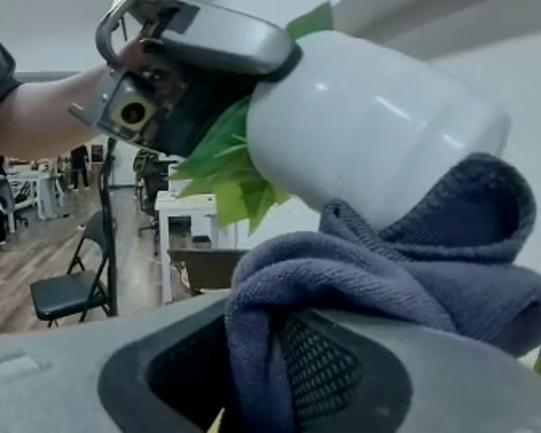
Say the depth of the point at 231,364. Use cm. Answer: 9.9 centimeters
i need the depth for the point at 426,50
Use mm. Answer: 423 millimeters
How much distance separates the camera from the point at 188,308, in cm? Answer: 9.0 centimeters
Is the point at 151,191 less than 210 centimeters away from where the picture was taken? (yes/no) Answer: no
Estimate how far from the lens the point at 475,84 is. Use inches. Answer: 13.8 inches
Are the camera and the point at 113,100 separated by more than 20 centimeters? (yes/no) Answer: no
